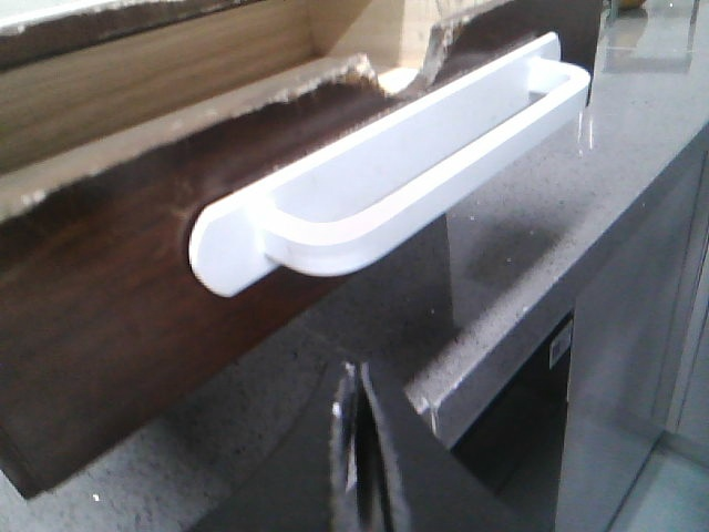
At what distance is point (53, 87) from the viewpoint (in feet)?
1.04

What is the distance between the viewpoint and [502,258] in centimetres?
39.2

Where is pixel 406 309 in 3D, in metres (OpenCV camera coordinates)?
(0.034, 0.044, 0.362)

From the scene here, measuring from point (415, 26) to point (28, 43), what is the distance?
0.24 metres

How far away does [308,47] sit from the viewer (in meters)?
0.44

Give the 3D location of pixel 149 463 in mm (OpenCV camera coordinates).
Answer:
(-106, 114, 285)

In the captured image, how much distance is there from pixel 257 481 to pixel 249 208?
0.303 ft

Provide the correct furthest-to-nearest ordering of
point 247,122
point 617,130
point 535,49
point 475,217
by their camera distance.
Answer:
point 617,130, point 475,217, point 535,49, point 247,122

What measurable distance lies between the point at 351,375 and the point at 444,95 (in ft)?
0.43

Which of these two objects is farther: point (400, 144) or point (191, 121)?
point (400, 144)

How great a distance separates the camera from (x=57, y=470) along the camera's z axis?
5.66 inches

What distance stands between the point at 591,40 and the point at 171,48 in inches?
10.08

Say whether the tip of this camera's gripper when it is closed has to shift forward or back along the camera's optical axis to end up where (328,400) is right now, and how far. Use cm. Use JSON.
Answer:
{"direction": "back", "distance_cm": 2.4}

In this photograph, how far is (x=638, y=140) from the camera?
1.663ft

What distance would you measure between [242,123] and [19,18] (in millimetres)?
132

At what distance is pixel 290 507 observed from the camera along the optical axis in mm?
64

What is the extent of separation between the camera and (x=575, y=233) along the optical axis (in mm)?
402

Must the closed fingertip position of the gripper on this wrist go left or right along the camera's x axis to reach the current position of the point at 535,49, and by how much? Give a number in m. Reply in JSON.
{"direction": "right", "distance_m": 0.079}

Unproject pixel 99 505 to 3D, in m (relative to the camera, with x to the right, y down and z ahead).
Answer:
(-0.125, 0.128, 0.269)

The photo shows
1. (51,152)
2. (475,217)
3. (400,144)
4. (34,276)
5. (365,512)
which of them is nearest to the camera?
(365,512)

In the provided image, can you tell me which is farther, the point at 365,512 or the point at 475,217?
the point at 475,217

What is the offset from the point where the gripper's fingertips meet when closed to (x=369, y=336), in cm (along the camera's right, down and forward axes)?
(1.0, 2.5, 22.9)

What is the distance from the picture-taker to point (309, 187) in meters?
0.17

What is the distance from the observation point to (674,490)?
1.06 meters

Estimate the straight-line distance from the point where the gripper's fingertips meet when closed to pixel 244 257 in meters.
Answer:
0.06

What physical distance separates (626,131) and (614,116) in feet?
0.13

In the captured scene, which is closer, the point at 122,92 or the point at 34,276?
the point at 34,276
